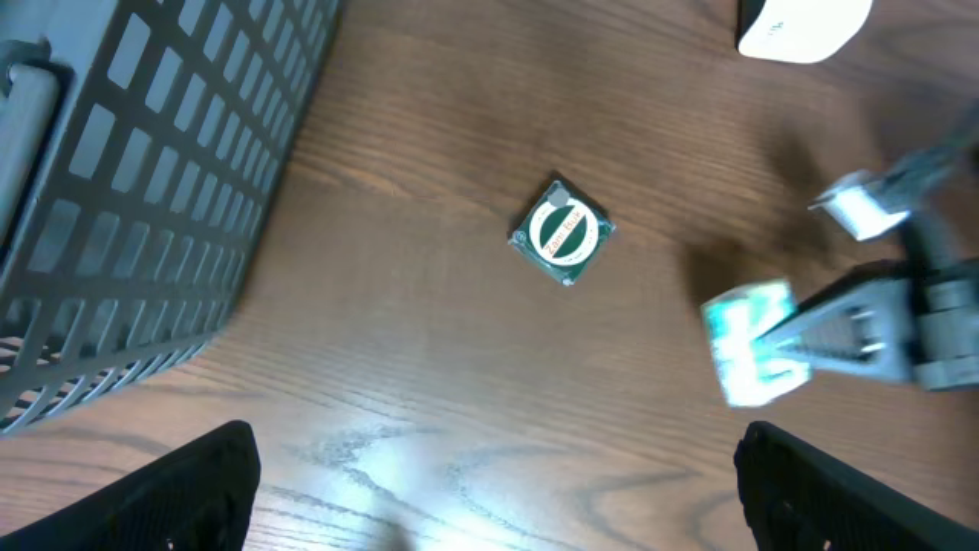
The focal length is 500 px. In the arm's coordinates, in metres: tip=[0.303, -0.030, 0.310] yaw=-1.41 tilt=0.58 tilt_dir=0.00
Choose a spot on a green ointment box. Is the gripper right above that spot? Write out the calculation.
Green ointment box: at (566, 230)
Spot straight below the gripper: (450, 358)
Offset right in the image ≈ 0.091 m
Offset up in the image ≈ 0.105 m
Image right, in the arm's axes = (cos(yaw), sin(yaw)) = (cos(-1.41), sin(-1.41)) = (0.160, -0.987)
Image up, in the arm's axes = (-sin(yaw), cos(yaw)) = (0.987, 0.160)
Move = offset right × image right + offset up × image up = 0.091 × (0.160, -0.987) + 0.105 × (0.987, 0.160) = (0.118, -0.073) m
Goal = tip + move = (0.303, -0.030) + (0.118, -0.073) = (0.421, -0.103) m
Length of the move = √(0.118² + (-0.073)²) = 0.139 m
Lined up (within 0.02 m)? 0.139 ≥ 0.02, so no
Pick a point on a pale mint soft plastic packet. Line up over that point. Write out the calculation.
Pale mint soft plastic packet: at (756, 375)
Spot straight below the gripper: (450, 358)
Offset right in the image ≈ 0.210 m
Offset up in the image ≈ -0.007 m
Image right, in the arm's axes = (cos(yaw), sin(yaw)) = (cos(-1.41), sin(-1.41)) = (0.160, -0.987)
Image up, in the arm's axes = (-sin(yaw), cos(yaw)) = (0.987, 0.160)
Move = offset right × image right + offset up × image up = 0.210 × (0.160, -0.987) + (-0.007) × (0.987, 0.160) = (0.027, -0.208) m
Goal = tip + move = (0.303, -0.030) + (0.027, -0.208) = (0.330, -0.238) m
Length of the move = √(0.027² + (-0.208)²) = 0.210 m
Lined up already (within 0.02 m)? 0.210 ≥ 0.02, so no
